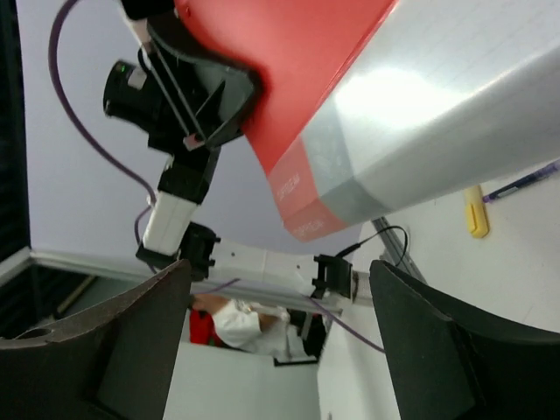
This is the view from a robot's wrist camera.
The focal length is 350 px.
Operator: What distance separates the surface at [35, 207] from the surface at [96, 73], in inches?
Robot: roughly 16.9 in
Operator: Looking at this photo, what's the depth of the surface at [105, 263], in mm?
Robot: About 987 mm from the camera.
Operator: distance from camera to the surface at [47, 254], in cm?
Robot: I'd say 97.9 cm.
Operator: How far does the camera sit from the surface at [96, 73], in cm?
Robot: I'd say 76.4 cm.
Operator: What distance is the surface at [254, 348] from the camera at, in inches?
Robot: Approximately 78.1 in.
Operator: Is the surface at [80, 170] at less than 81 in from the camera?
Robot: Yes
